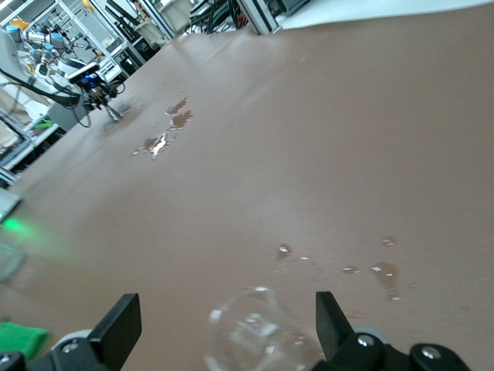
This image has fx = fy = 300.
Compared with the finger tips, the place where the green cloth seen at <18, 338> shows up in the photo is lower.
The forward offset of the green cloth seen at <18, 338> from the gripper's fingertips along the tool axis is 21cm.
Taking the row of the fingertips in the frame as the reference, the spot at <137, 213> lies above it.
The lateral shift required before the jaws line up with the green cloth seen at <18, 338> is 29cm to the left.
